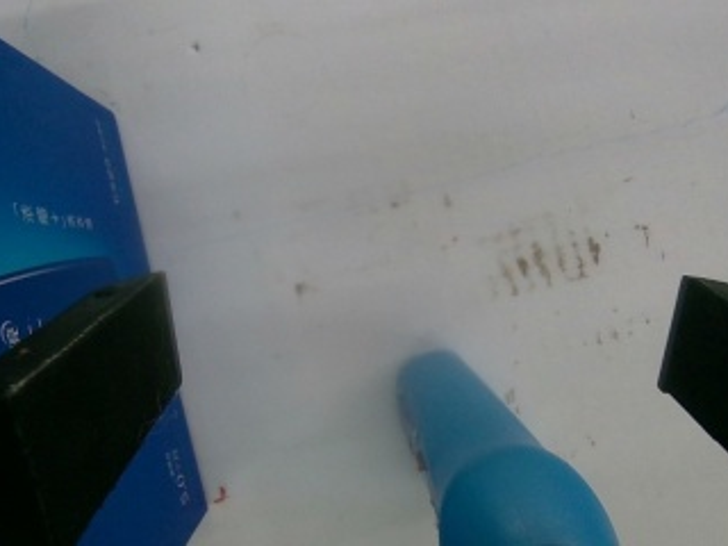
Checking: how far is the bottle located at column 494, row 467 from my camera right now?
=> 14.5 cm.
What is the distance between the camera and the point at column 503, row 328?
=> 30.1 cm.
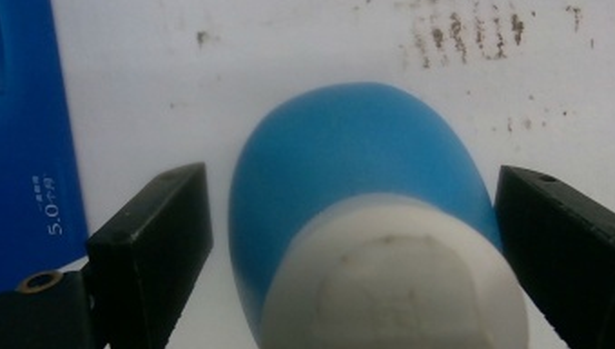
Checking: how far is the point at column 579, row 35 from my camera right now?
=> 22.1 cm.
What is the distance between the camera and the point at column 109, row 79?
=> 23.1 cm.
